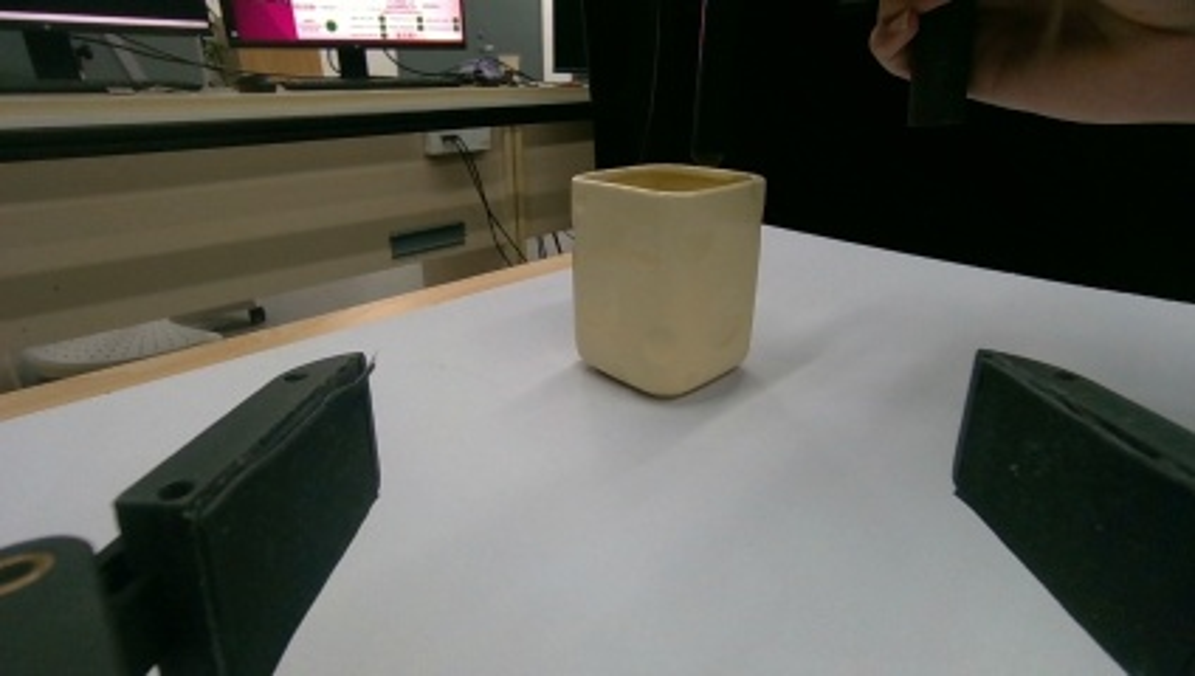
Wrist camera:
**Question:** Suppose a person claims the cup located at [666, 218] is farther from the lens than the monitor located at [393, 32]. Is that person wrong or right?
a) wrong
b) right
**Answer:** a

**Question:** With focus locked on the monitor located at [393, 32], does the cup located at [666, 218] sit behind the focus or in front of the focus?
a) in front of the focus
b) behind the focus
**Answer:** a

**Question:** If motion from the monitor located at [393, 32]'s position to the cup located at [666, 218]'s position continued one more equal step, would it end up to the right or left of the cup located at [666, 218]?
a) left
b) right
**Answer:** b

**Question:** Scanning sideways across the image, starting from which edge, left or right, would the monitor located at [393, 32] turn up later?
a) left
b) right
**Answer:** b

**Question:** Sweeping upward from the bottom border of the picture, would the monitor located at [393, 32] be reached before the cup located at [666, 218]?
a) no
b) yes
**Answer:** a

